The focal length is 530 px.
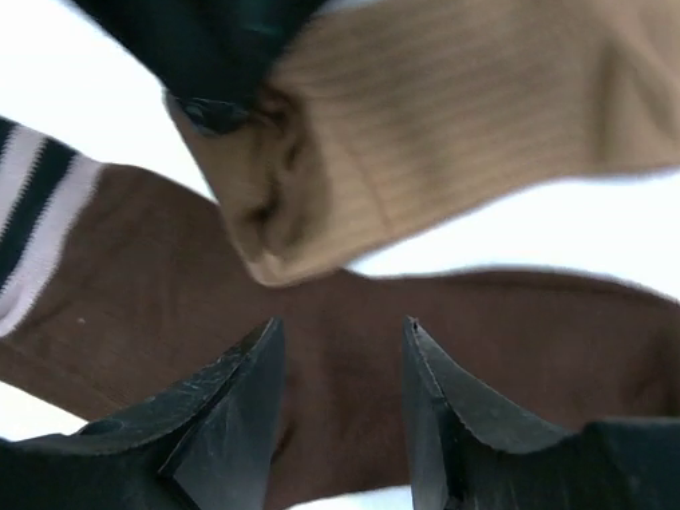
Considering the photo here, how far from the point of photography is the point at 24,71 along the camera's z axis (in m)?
0.183

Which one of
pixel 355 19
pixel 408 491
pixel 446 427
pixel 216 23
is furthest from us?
pixel 408 491

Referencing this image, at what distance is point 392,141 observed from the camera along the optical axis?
0.180 meters

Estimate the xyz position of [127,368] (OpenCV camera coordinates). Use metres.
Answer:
(-0.074, 0.040, 0.184)

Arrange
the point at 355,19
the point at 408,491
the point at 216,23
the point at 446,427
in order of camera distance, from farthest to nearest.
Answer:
the point at 408,491
the point at 355,19
the point at 216,23
the point at 446,427

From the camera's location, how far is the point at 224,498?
8.9 cm

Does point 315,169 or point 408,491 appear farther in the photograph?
point 408,491

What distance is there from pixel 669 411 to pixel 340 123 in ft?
0.524

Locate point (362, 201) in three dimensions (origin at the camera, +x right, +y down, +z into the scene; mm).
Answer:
(8, -18, 179)

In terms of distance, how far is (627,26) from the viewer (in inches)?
7.01

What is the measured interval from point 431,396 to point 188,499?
0.042 m

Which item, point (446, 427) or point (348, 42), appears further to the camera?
point (348, 42)

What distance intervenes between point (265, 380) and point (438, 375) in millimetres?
45

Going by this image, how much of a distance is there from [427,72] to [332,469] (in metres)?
0.144

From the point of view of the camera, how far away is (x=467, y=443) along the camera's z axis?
0.065 meters

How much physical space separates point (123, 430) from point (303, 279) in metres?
0.113

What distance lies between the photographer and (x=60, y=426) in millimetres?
193

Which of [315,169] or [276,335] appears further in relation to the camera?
[315,169]

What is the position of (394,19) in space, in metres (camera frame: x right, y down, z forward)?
(0.018, -0.078, 0.175)

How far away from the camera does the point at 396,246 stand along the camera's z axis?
7.40 inches

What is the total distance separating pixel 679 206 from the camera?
0.608 ft

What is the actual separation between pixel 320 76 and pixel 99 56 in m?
0.076

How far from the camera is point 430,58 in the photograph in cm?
17.8
